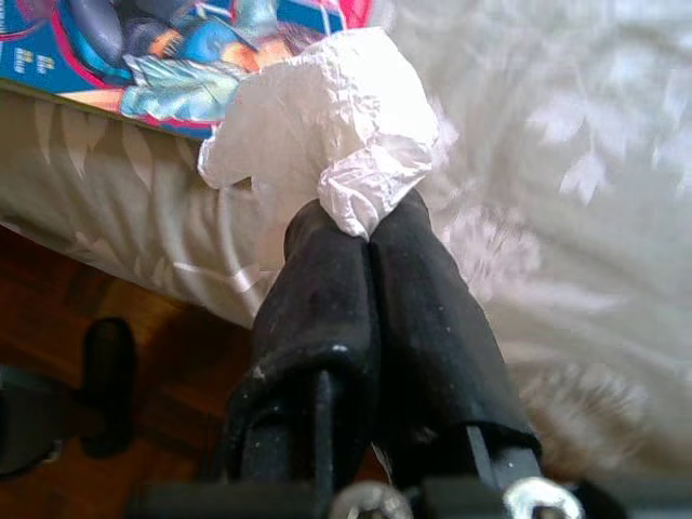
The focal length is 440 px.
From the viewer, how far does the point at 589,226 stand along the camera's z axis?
9.99 inches

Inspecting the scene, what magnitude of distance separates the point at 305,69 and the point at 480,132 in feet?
0.620

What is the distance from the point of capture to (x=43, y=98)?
0.785 ft

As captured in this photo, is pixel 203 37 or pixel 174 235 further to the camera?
pixel 174 235

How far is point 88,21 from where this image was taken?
0.231m

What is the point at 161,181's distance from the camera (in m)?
0.258

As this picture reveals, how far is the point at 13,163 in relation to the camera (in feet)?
0.887

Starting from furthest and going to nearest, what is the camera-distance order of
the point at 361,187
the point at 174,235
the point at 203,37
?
the point at 174,235 → the point at 203,37 → the point at 361,187

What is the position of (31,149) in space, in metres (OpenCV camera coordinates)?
(-0.190, -0.064, 0.262)

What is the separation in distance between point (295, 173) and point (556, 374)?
241 mm

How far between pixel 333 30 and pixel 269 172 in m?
0.162

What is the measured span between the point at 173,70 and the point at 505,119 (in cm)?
19.0

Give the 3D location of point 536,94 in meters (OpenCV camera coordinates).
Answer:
(0.114, -0.095, 0.254)

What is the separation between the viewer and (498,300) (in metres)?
0.258

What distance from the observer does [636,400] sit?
26.8 centimetres

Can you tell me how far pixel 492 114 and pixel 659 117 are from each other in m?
0.100

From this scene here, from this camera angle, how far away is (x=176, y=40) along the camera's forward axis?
23.4cm

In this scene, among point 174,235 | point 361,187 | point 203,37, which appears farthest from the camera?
point 174,235

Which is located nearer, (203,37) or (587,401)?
(203,37)

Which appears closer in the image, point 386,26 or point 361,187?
point 361,187

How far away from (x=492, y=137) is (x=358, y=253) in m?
0.219

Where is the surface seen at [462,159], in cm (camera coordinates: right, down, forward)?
(7.0, -5.6, 25.3)

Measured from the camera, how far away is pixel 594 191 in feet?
0.832
